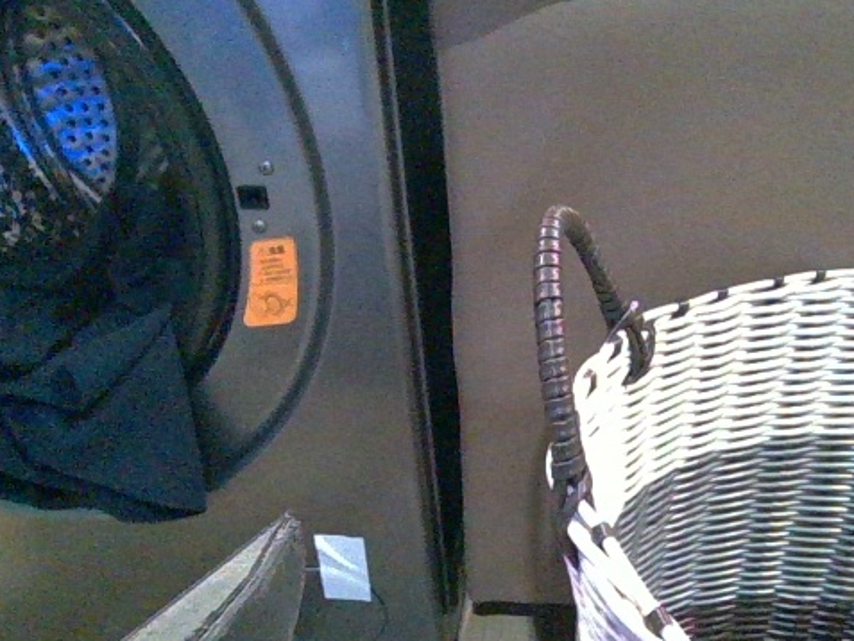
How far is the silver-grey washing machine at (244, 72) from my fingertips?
about 39.4cm
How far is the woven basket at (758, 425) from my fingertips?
about 41.5cm
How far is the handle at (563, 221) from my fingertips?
about 19.1cm
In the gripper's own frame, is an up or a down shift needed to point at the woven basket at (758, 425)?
down
